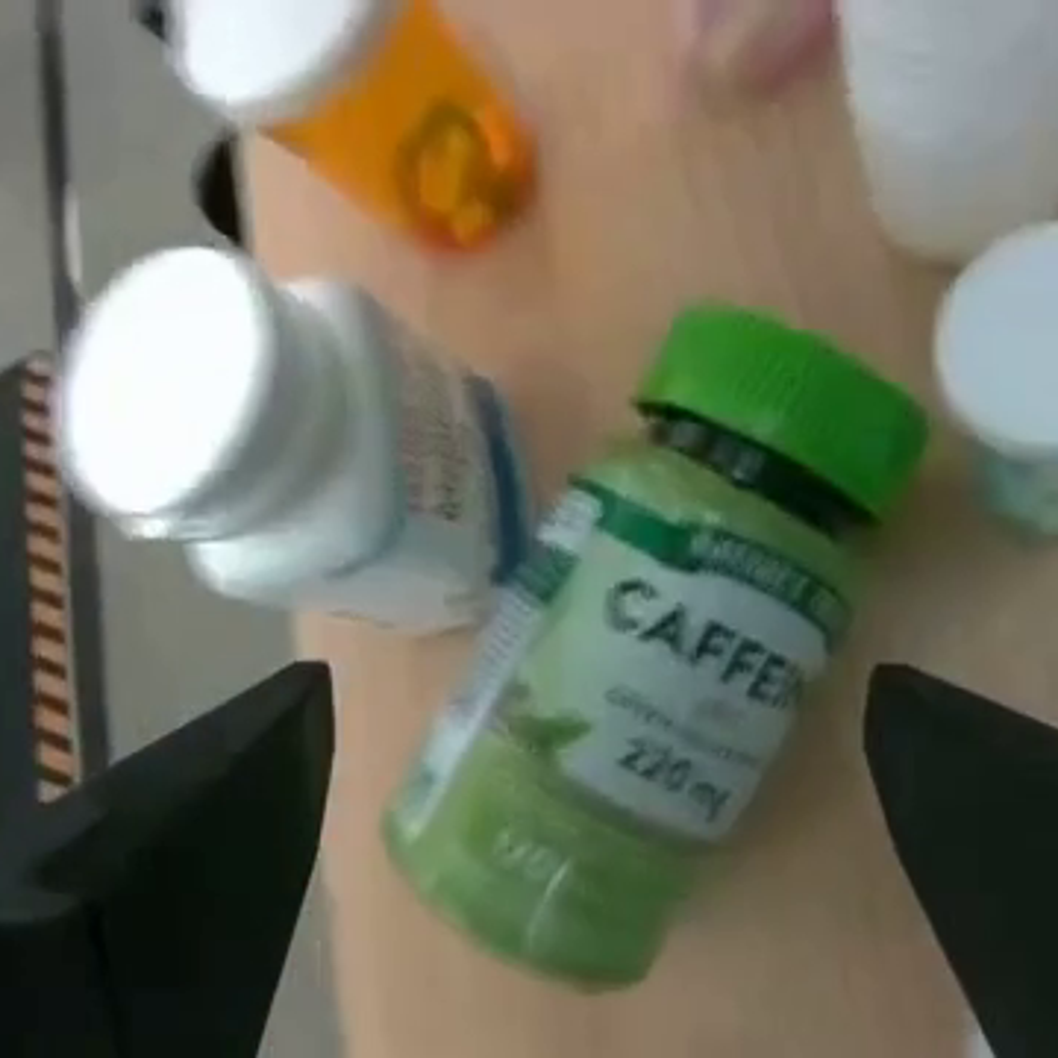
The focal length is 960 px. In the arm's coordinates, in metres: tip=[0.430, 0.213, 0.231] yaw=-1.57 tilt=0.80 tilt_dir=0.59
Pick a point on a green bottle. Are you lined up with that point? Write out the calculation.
Green bottle: at (642, 692)
Where the gripper would land if lowered vertically: (674, 720)
Gap right in the picture ~ -0.004 m
Gap up in the picture ~ 0.003 m
Picture right, in the arm's axes = (cos(yaw), sin(yaw)) = (cos(-1.57), sin(-1.57)) = (0.001, -1.000)
Picture up, in the arm's axes = (-sin(yaw), cos(yaw)) = (1.000, 0.001)
Move = gap right * picture right + gap up * picture up = -0.004 * (0.001, -1.000) + 0.003 * (1.000, 0.001) = (0.003, 0.004) m
Goal = tip + move = (0.430, 0.213) + (0.003, 0.004) = (0.433, 0.217) m
Length of the move = sqrt(0.003**2 + 0.004**2) = 0.005 m
Lined up (within 0.02 m)? 0.005 < 0.02, so yes
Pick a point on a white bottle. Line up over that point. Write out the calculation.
White bottle: at (965, 107)
Where the gripper would land if lowered vertically: (674, 720)
Gap right in the picture ~ 0.046 m
Gap up in the picture ~ 0.077 m
Picture right, in the arm's axes = (cos(yaw), sin(yaw)) = (cos(-1.57), sin(-1.57)) = (0.001, -1.000)
Picture up, in the arm's axes = (-sin(yaw), cos(yaw)) = (1.000, 0.001)
Move = gap right * picture right + gap up * picture up = 0.046 * (0.001, -1.000) + 0.077 * (1.000, 0.001) = (0.077, -0.046) m
Goal = tip + move = (0.430, 0.213) + (0.077, -0.046) = (0.507, 0.167) m
Length of the move = sqrt(0.077**2 + (-0.046)**2) = 0.090 m
Lined up to begin with (within 0.02 m)? 0.090 >= 0.02, so no
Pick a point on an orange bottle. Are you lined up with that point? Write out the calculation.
Orange bottle: at (377, 107)
Where the gripper would land if lowered vertically: (674, 720)
Gap right in the picture ~ -0.046 m
Gap up in the picture ~ 0.110 m
Picture right, in the arm's axes = (cos(yaw), sin(yaw)) = (cos(-1.57), sin(-1.57)) = (0.001, -1.000)
Picture up, in the arm's axes = (-sin(yaw), cos(yaw)) = (1.000, 0.001)
Move = gap right * picture right + gap up * picture up = -0.046 * (0.001, -1.000) + 0.110 * (1.000, 0.001) = (0.110, 0.046) m
Goal = tip + move = (0.430, 0.213) + (0.110, 0.046) = (0.540, 0.259) m
Length of the move = sqrt(0.110**2 + 0.046**2) = 0.119 m
Lined up (within 0.02 m)? 0.119 >= 0.02, so no
